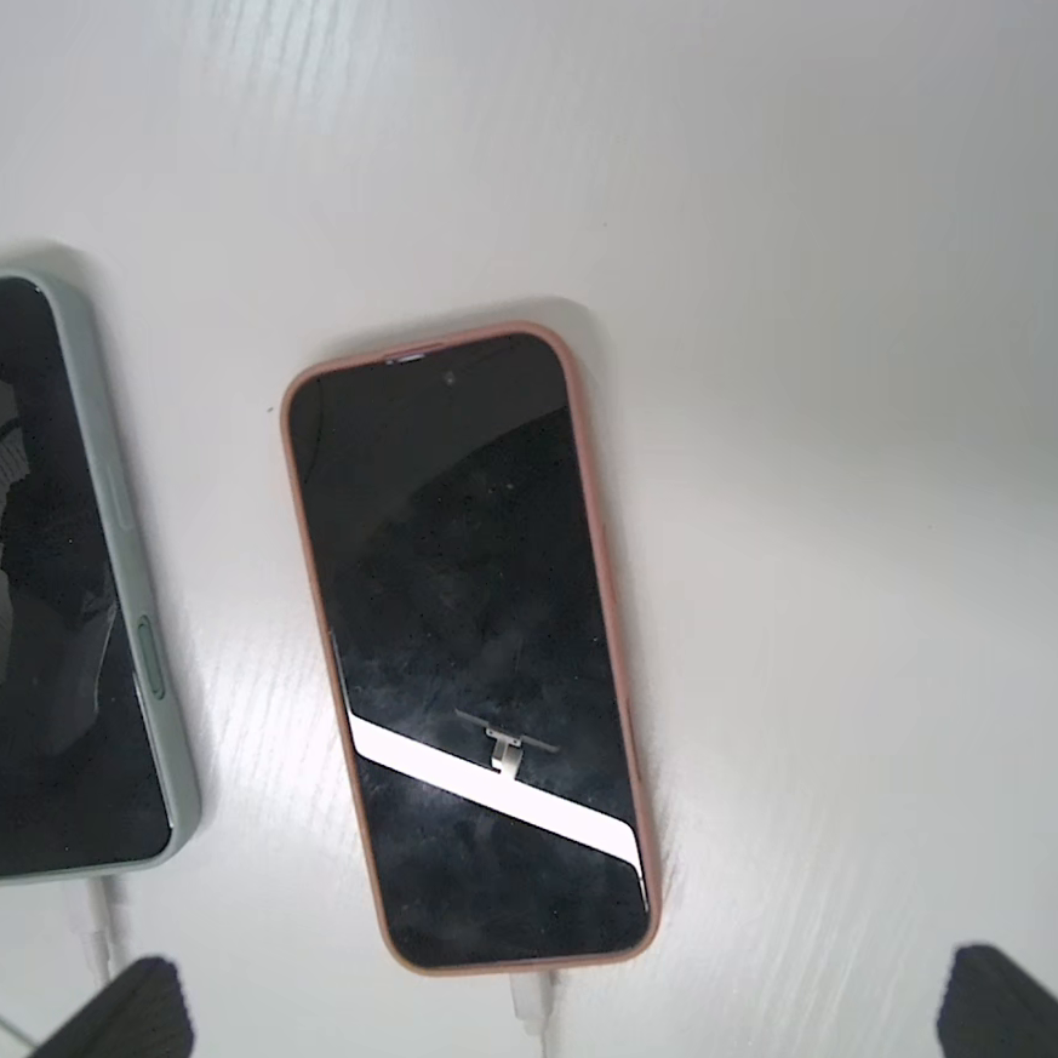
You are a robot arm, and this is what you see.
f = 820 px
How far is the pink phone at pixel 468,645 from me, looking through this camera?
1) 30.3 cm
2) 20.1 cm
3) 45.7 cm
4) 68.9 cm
2)
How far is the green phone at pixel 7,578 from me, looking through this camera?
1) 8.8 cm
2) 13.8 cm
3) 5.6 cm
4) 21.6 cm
4)
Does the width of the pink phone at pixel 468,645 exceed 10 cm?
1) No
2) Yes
1)
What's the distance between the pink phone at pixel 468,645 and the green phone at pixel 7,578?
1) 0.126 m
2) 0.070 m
1)
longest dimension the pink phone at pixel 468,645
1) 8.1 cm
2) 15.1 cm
2)
